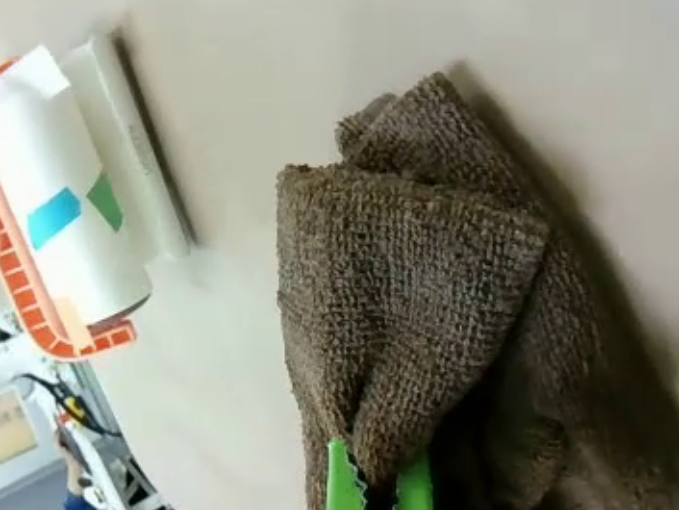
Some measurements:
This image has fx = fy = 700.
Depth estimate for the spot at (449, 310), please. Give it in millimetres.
Approx. 117 millimetres.
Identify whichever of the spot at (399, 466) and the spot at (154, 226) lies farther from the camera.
The spot at (154, 226).
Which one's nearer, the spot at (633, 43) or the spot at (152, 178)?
The spot at (633, 43).
